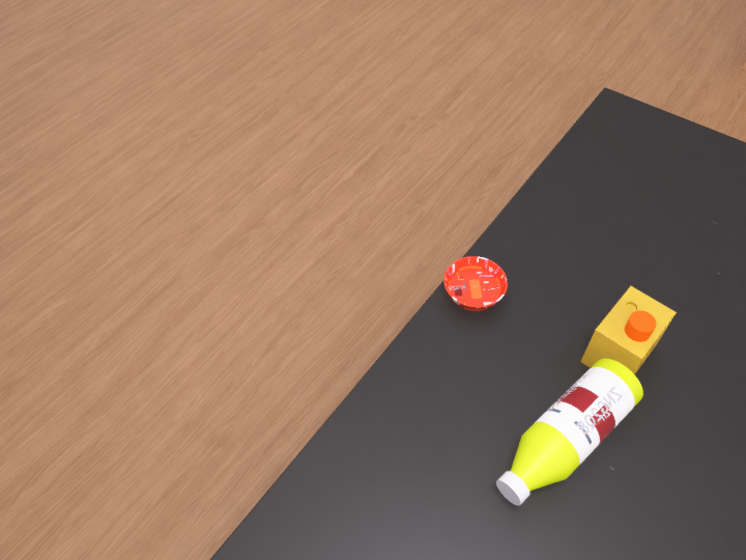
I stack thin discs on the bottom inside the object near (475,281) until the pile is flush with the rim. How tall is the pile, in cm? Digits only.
1.4
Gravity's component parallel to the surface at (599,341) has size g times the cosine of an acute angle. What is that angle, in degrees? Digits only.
0
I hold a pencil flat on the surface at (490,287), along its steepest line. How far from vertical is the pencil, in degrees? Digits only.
90
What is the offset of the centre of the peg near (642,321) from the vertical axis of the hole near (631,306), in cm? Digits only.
3.1
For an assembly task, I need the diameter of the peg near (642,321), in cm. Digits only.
2.7
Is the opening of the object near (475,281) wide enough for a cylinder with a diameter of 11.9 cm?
No
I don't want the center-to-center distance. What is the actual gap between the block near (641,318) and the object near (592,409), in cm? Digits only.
0.9
